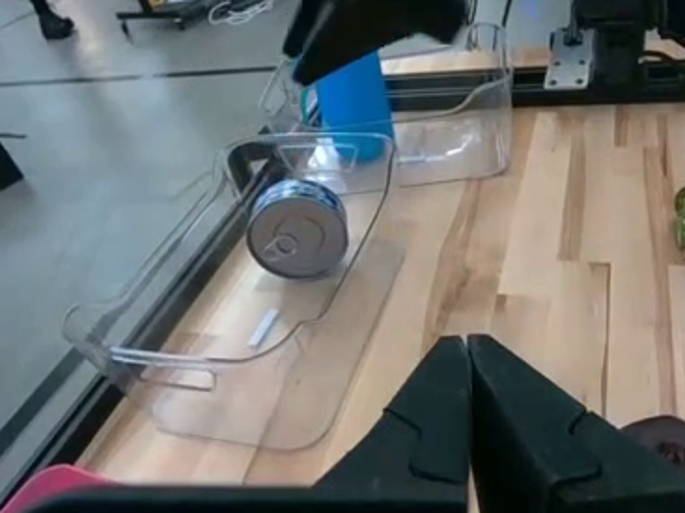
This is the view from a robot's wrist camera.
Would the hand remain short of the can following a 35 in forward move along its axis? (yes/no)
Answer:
No.
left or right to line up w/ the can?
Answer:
Left.
